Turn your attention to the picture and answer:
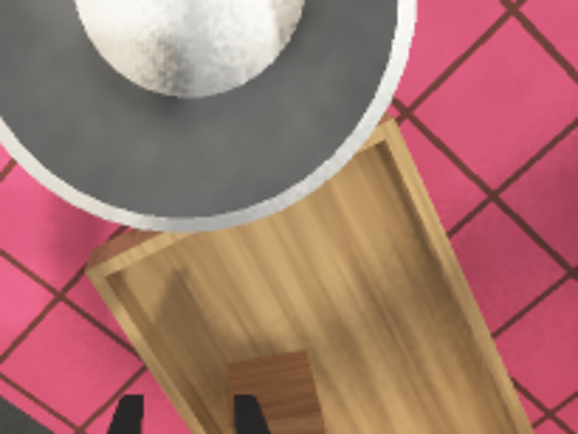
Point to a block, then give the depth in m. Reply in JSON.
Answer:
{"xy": [286, 410], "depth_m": 0.242}

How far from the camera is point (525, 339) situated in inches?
11.34

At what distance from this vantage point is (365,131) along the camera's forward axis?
13.0 cm

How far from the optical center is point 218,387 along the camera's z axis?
0.910ft

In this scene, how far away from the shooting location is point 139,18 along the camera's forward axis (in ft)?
0.721

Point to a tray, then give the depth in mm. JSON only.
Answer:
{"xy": [359, 345], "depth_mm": 277}

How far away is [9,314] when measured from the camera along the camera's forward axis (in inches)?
10.15

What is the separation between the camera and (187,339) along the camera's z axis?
0.878 ft

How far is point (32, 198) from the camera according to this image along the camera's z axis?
242mm

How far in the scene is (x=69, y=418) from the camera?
0.915ft
